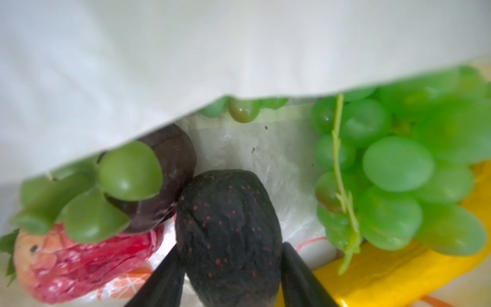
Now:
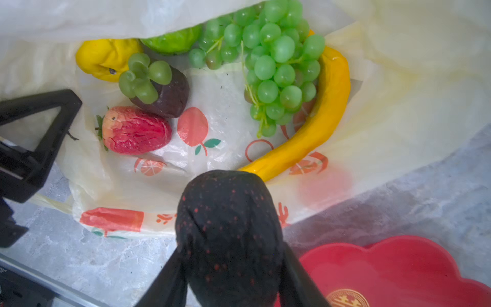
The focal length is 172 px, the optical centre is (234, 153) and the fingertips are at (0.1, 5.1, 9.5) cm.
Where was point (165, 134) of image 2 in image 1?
[152, 242]
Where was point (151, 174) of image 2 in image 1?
[129, 295]
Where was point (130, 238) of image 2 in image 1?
out of view
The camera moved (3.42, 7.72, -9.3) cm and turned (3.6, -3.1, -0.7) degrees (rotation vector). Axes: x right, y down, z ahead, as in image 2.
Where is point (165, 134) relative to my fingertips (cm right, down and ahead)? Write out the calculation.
Same point in image 1: (152, 242)
Lens distortion: small
Without the rotation = (152, 242) rotated by (-3.6, 3.1, 0.7) degrees = (159, 253)
Parallax in y = 253 - 134 = 119 px
Pixels from centre = 253 - 153 = 100 px
Depth = (focal length * move down - pixels from centre * move ahead) / parallax = (172 * 7.72 - 100 * (-9.3)) / 119 = (1327.84 - (-930)) / 119 = 2257.84 / 119 = 19.0 cm
Right of the camera = (x - centre x) * depth / focal length = (165 - 234) * 19.0 / 172 = -7.6 cm
Down from the camera = (y - centre y) * depth / focal length = (134 - 153) * 19.0 / 172 = -2.1 cm
Offset = (right, down, depth) - fingertips = (-7.6, -2.1, 19.0) - (0.1, 5.1, 9.5) = (-7.7, -7.2, 9.5) cm
Between the fingers? no
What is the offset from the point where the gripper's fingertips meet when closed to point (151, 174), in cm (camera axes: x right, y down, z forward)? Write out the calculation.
Same point in image 1: (129, 295)
Lens distortion: small
Without the rotation = (129, 295) rotated by (-3.6, 3.1, 0.7) degrees = (134, 308)
Parallax in y = 308 - 174 = 134 px
Pixels from centre = 308 - 153 = 155 px
Depth = (focal length * move down - pixels from centre * move ahead) / parallax = (172 * 7.72 - 155 * (-9.3)) / 134 = (1327.84 - (-1441.5)) / 134 = 2769.34 / 134 = 20.7 cm
Right of the camera ~ -10.1 cm
Down from the camera ~ 2.3 cm
Offset = (right, down, depth) - fingertips = (-10.1, 2.3, 20.7) - (0.1, 5.1, 9.5) = (-10.2, -2.8, 11.2) cm
Between the fingers? no
